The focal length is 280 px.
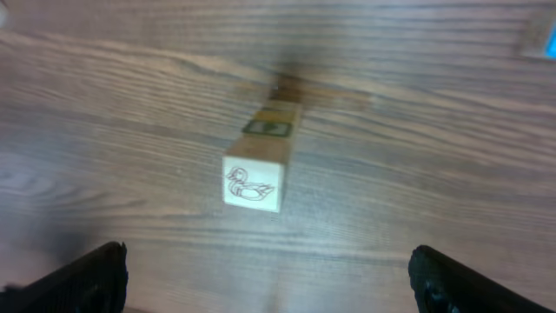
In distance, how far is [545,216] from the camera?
24.6 cm

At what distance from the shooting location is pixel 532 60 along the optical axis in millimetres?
205

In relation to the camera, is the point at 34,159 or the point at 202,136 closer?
the point at 202,136

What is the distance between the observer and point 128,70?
0.862ft

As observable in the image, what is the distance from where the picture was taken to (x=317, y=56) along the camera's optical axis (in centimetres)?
22.9

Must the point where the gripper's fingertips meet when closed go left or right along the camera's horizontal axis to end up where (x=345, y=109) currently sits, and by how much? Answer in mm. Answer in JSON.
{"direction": "right", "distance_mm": 60}

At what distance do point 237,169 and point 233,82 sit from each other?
13.0 cm

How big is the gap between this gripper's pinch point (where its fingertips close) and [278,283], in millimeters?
263

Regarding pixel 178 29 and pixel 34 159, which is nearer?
pixel 178 29

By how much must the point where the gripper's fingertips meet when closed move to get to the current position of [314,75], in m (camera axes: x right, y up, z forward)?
(0.033, 0.102, 0.141)

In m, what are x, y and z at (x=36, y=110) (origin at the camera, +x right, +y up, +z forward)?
(-0.255, 0.048, 0.298)

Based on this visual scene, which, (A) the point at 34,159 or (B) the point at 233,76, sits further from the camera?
(A) the point at 34,159

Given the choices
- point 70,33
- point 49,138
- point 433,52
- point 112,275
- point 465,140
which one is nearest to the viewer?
point 112,275

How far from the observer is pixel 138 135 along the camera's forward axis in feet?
0.94

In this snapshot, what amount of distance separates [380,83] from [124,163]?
0.27 m

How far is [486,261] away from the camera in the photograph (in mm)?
273

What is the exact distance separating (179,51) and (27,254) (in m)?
0.38

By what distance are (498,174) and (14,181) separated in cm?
52.4

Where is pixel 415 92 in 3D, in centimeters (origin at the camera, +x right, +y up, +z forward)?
(11.3, 5.1, 22.7)

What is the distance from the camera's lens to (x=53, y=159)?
0.32 m

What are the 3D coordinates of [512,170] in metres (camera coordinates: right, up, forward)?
(0.201, -0.013, 0.236)

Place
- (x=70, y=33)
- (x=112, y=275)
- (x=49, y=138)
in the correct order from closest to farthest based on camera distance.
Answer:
(x=112, y=275)
(x=70, y=33)
(x=49, y=138)

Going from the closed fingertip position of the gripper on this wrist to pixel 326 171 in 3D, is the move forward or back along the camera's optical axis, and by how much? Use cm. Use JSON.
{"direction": "forward", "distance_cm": 17.2}

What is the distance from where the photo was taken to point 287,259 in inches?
12.40

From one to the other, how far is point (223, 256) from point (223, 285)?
0.153 ft

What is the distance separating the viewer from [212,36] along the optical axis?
0.24 m

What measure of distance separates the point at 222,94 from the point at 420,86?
0.17 meters
